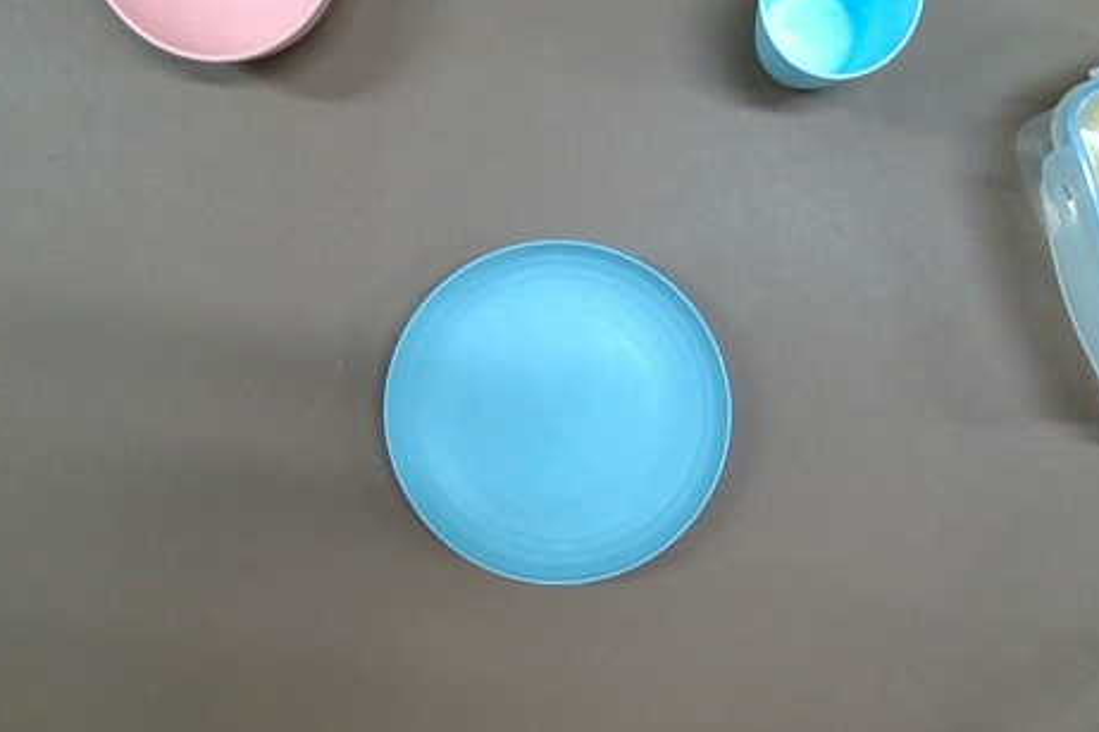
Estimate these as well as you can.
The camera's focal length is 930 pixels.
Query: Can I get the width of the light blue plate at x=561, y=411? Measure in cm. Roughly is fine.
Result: 20 centimeters.
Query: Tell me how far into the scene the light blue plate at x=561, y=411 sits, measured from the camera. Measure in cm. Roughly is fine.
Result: 54 centimeters.
